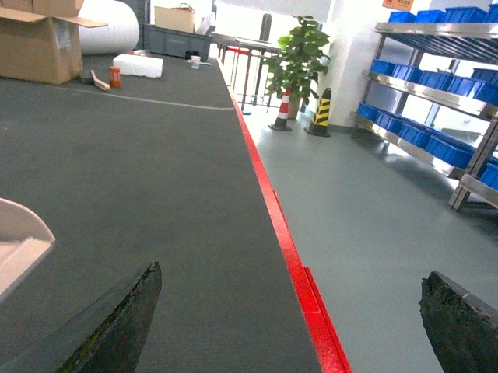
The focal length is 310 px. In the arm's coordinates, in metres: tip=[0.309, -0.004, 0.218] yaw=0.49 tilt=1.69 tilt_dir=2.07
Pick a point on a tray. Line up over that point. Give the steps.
Tray: at (19, 234)
Going straight down, the gripper lands: below the picture
Error right in the picture ≈ -0.192 m
Error up in the picture ≈ 0.126 m
Picture right, in the arm's axes = (cos(yaw), sin(yaw)) = (cos(0.49), sin(0.49)) = (0.882, 0.471)
Picture up, in the arm's axes = (-sin(yaw), cos(yaw)) = (-0.471, 0.882)
Move = error right × picture right + error up × picture up = -0.192 × (0.882, 0.471) + 0.126 × (-0.471, 0.882) = (-0.229, 0.021) m
Target = tip + move = (0.309, -0.004) + (-0.229, 0.021) = (0.080, 0.017) m
Length of the move = √((-0.229)² + 0.021²) = 0.230 m
Lined up already (within 0.02 m)? 0.230 ≥ 0.02, so no
